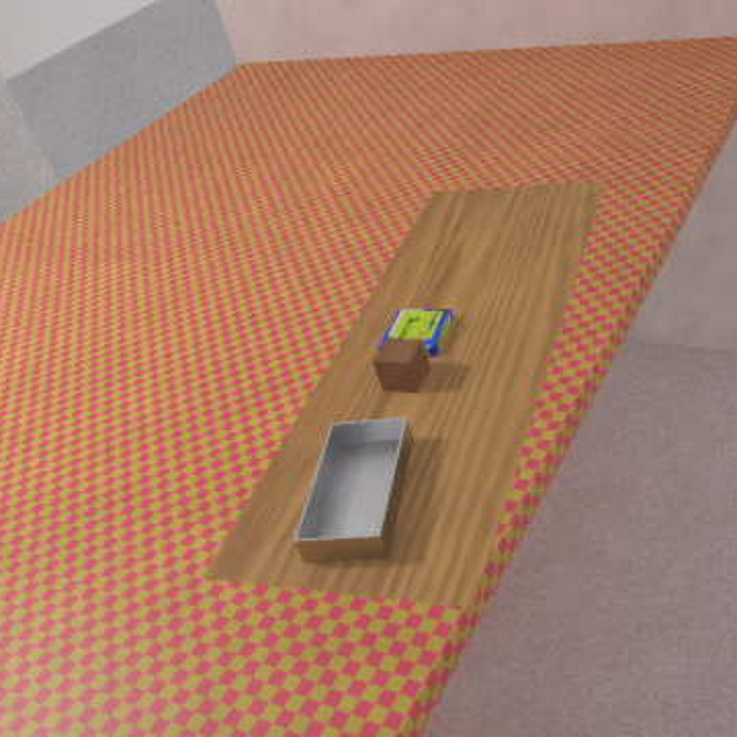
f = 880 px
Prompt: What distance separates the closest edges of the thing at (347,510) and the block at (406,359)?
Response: ~0.068 m

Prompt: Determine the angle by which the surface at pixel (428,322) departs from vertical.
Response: ~89 deg

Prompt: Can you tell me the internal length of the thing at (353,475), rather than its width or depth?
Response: ~0.142 m

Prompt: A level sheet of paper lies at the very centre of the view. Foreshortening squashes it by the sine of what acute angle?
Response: ~35 deg

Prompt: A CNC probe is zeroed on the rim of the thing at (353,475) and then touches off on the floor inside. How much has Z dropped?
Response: ~0.026 m

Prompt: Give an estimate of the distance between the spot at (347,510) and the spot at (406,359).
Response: ~0.175 m

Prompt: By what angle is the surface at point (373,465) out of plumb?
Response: ~90 deg

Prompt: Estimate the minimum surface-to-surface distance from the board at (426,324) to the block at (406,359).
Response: ~0.017 m

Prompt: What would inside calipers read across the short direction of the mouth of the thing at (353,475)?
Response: ~0.072 m

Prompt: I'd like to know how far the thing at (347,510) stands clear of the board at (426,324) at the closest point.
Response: ~0.128 m

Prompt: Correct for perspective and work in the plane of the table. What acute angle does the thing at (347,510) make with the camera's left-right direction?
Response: ~79 deg

